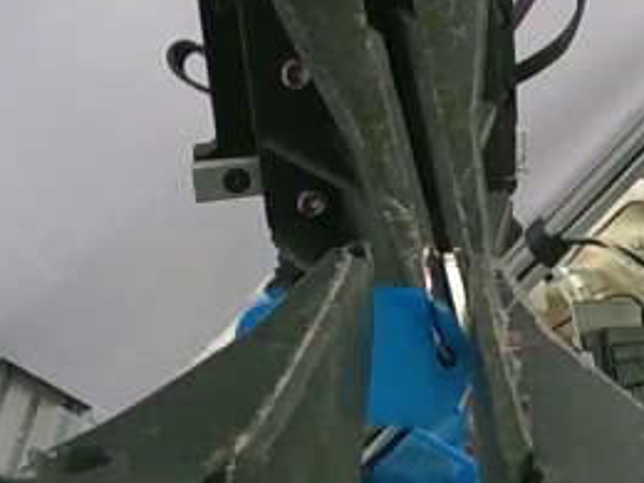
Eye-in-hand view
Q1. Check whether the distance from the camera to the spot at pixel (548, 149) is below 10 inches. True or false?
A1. false

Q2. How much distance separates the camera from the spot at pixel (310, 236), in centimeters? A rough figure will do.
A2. About 21 centimeters.

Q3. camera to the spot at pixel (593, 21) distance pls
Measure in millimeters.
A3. Around 765 millimeters.

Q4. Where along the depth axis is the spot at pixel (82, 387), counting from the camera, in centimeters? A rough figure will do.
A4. Around 91 centimeters.

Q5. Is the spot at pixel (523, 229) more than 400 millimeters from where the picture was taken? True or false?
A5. true

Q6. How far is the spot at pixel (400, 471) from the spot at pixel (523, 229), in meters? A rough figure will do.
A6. Somewhere around 0.46 meters.

